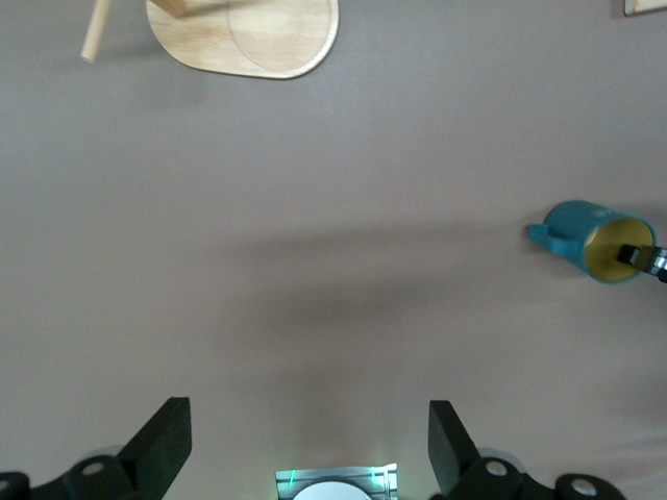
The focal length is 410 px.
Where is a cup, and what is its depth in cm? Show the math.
Position in the image: (587, 233)
Edges: (575, 265), (607, 208)
Apparent span = sqrt((607 - 575)^2 + (265 - 208)^2) = 65 px
Physical span: about 7.5 cm
Distance = focal length * physical span / apparent span = 410 * 7.5 / 65 = 47.3 cm
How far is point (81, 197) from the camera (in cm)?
52.5
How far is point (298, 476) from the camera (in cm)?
64.8
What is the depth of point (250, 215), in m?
0.529
